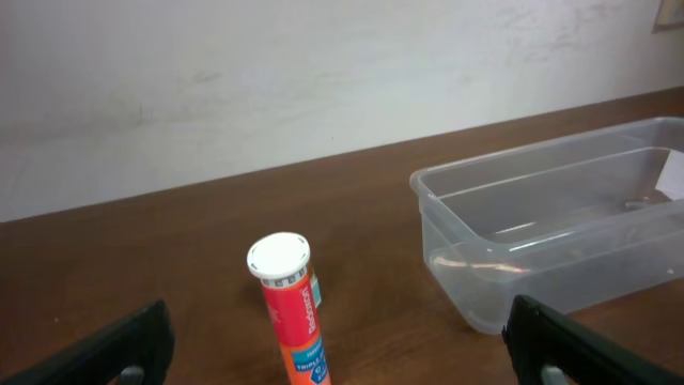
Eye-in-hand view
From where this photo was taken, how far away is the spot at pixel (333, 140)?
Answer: 0.634 m.
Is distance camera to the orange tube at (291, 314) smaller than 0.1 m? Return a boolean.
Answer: False
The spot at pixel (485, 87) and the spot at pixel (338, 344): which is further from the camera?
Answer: The spot at pixel (485, 87).
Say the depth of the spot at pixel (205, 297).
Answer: 0.359 m.
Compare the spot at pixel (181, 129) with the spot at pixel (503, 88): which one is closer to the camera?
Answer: The spot at pixel (181, 129).
